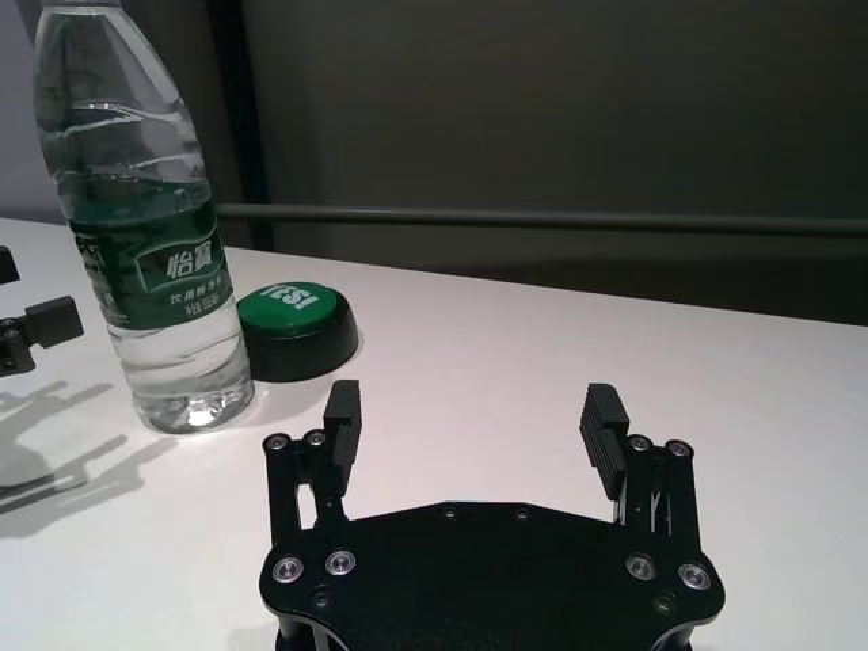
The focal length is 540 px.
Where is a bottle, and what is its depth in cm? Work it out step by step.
Pixel: (122, 152)
Opposite edges: (73, 232), (208, 187)
Apparent size = sqrt((208 - 73)**2 + (232 - 187)**2) = 142 px
Physical size ~ 6.1 cm
Depth = focal length * physical size / apparent size = 540 * 6.1 / 142 = 23.2 cm
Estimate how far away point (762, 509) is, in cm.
25.1
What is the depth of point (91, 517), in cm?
24.9
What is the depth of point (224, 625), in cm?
20.5
